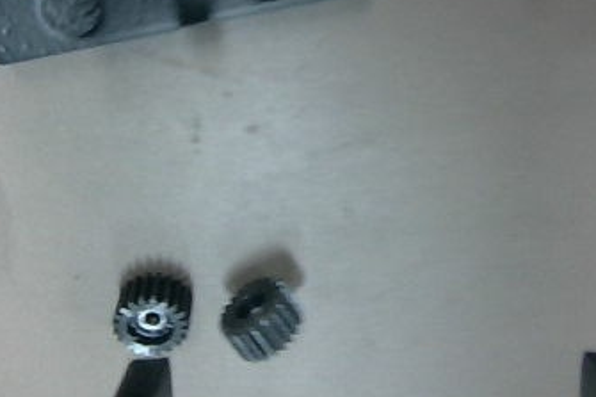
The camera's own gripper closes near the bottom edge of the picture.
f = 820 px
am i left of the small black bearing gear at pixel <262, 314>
No.
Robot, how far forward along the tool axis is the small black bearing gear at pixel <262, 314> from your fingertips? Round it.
Approx. 0.07m.
